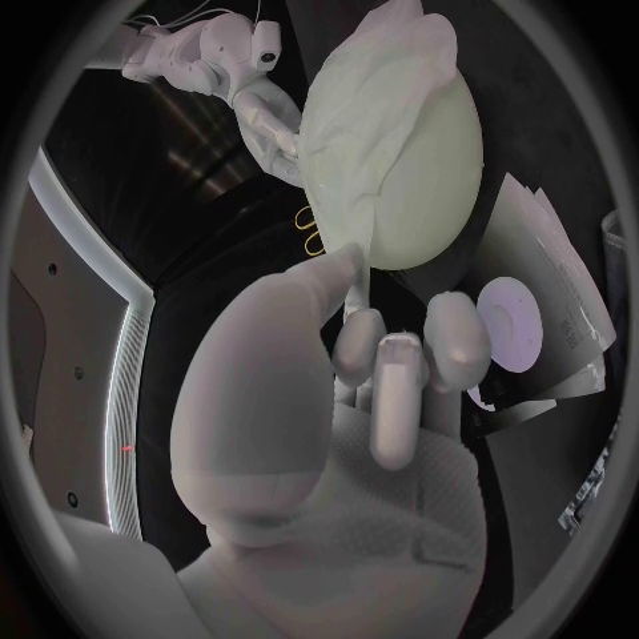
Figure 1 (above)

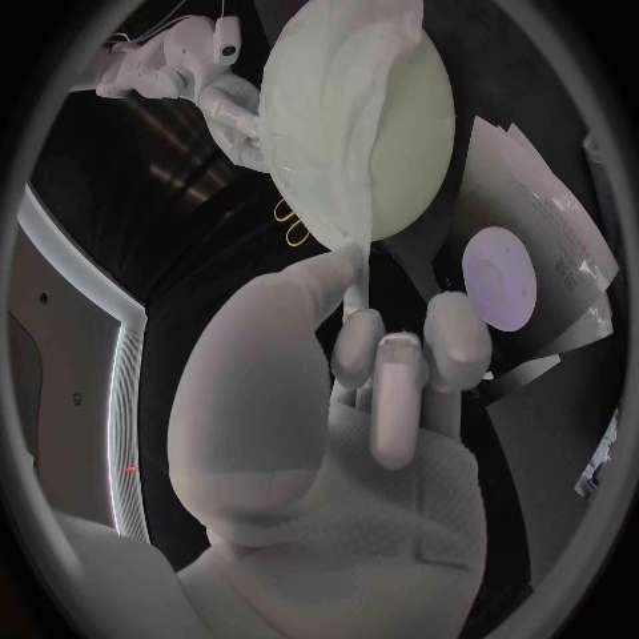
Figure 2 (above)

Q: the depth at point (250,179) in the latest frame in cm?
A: 102.3 cm
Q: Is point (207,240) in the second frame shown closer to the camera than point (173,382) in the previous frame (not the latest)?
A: no
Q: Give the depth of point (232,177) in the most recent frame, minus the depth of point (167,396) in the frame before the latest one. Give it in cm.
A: 13.9 cm
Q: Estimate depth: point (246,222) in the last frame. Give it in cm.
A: 106.4 cm
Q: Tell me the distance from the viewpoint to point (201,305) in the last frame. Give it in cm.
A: 97.9 cm
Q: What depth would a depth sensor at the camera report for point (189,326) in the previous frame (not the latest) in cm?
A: 98.0 cm
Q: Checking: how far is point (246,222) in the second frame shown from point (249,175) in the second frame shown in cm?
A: 27.5 cm
